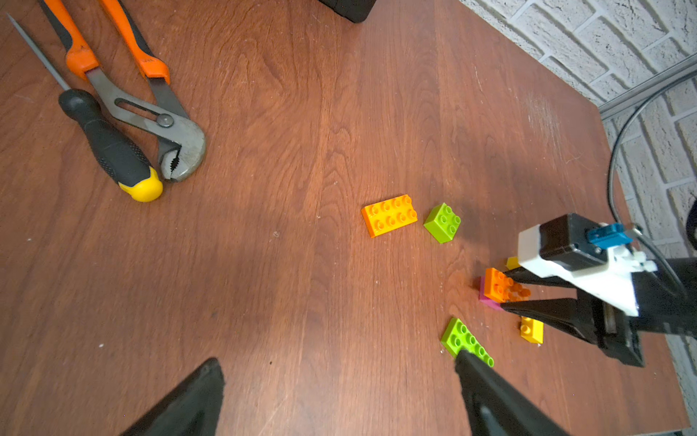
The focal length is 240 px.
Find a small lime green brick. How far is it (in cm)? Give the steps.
Position in the image: (441, 224)
Edges: (431, 211), (454, 234)
Size in pixels = sqrt((454 - 431)**2 + (234 - 211)**2) = 33 px
Real size ~ 3.8 cm
Depth = focal length * real size / size in pixels = 240 * 3.8 / 33 = 27.6 cm
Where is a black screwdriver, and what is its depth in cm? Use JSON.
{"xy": [122, 159], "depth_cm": 17.2}
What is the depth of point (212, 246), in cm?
20.3
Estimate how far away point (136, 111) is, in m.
0.201
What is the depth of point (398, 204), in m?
0.284
